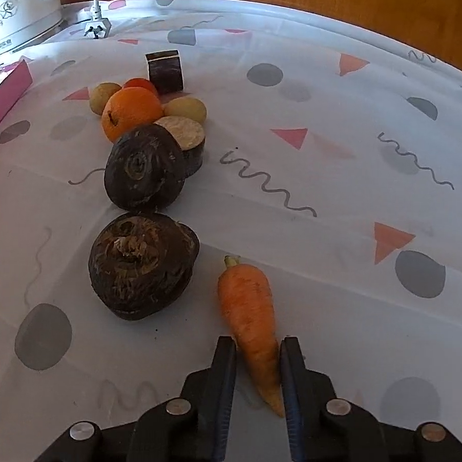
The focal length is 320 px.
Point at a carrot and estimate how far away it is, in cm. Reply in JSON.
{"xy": [250, 315], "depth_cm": 12.0}
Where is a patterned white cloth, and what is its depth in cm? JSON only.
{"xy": [418, 213], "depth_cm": 17.1}
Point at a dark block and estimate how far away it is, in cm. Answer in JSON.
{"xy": [164, 72], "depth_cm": 19.2}
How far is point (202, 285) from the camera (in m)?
0.137
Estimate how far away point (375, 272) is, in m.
0.147
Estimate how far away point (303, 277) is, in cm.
14.3
